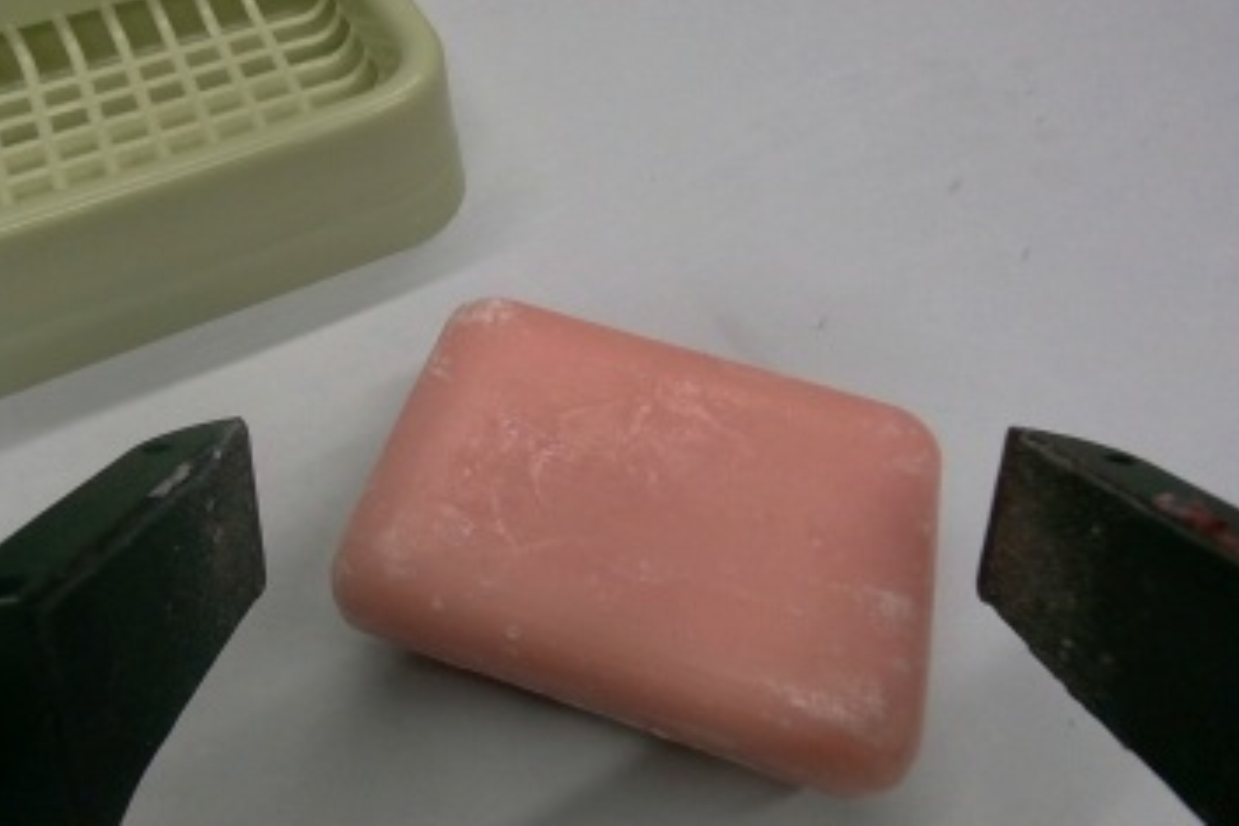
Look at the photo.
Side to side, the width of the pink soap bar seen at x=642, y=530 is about 5 centimeters.
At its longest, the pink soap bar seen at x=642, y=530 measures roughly 7 centimeters.
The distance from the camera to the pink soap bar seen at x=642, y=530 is 10 centimeters.
